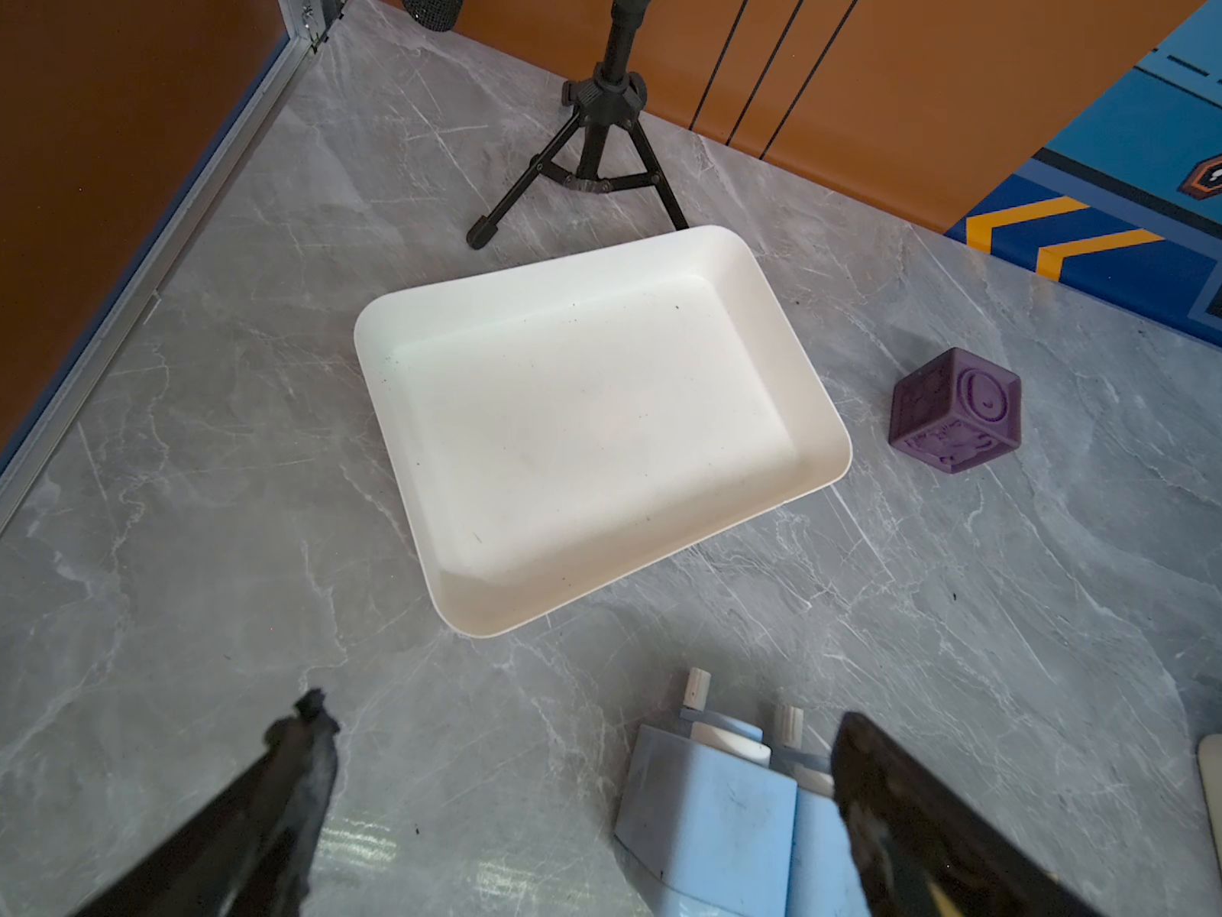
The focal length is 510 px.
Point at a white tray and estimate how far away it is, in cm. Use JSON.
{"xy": [607, 412], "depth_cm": 34.4}
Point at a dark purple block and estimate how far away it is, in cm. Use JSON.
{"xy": [958, 403], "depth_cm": 34.7}
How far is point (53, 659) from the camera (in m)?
0.240
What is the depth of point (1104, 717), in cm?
35.4
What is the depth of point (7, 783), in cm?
22.3
